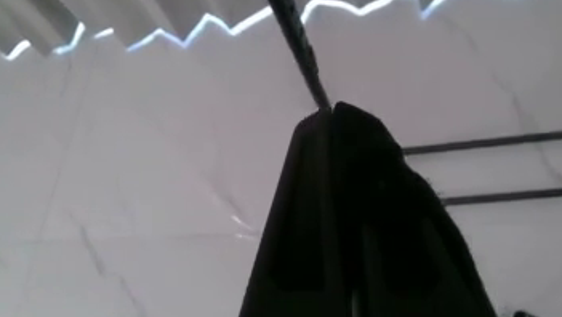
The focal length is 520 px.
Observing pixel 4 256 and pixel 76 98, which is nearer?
pixel 4 256

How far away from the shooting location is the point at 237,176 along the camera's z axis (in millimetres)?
1397

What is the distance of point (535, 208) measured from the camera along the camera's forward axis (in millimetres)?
1142

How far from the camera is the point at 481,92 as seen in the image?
1310mm

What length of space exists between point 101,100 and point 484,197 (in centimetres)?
116.8

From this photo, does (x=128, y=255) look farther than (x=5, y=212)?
No

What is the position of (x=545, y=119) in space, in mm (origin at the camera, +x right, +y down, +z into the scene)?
(635, -94, 1230)

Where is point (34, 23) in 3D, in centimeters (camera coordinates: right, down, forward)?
(-81.1, -44.7, 170.6)

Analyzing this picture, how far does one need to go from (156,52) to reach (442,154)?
96.1 centimetres

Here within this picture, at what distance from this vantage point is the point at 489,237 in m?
1.143

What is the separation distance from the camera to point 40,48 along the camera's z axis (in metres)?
1.813

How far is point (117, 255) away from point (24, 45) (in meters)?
0.947

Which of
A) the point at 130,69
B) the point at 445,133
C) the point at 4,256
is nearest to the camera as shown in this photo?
the point at 445,133

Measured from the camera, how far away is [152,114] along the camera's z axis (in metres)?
1.572

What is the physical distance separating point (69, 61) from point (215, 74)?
565 millimetres

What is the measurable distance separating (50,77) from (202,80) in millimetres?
576

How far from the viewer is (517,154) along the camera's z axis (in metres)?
1.209

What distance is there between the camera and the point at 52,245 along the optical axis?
1.463 m

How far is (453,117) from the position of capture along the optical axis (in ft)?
4.266

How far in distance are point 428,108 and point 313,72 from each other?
0.558 meters

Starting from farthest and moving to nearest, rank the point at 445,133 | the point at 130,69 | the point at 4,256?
1. the point at 130,69
2. the point at 4,256
3. the point at 445,133

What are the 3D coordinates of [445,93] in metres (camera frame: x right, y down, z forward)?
(0.429, -0.168, 1.336)
